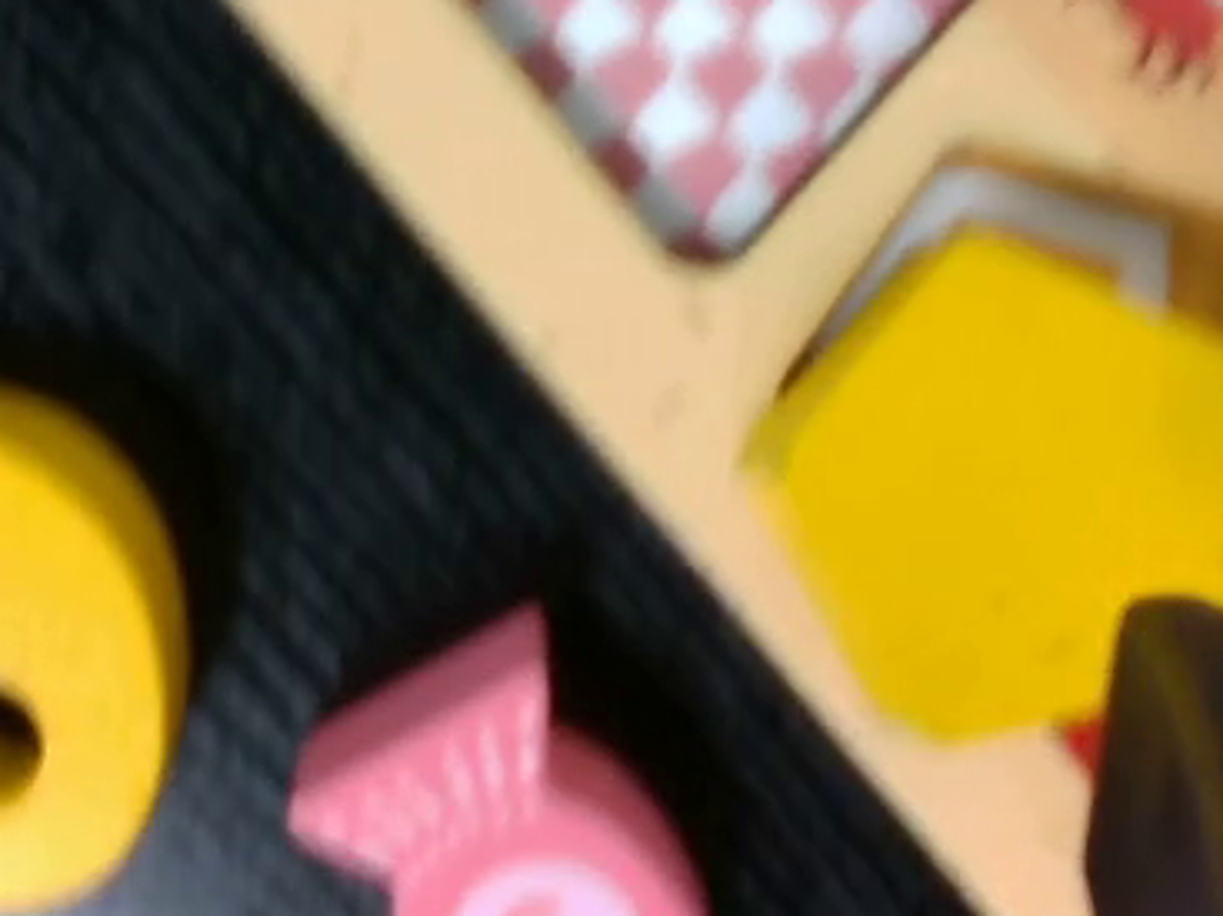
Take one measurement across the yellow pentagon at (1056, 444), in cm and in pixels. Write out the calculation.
Physical size ≈ 3.4 cm
Edge pixels: (831, 626), (1204, 325)
Size in pixels = √((1204 - 831)² + (626 - 325)²) = 479 px
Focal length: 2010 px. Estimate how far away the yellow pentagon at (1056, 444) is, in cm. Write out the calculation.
Distance from the camera = focal length · physical size / size in pixels = 2010 · 3.4 / 479 = 14.3 cm
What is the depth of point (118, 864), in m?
0.167
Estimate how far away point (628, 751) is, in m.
0.163
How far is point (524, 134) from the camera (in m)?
0.148
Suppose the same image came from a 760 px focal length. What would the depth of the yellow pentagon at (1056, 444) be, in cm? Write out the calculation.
Distance from the camera = focal length · physical size / size in pixels = 760 · 3.4 / 479 = 5.4 cm
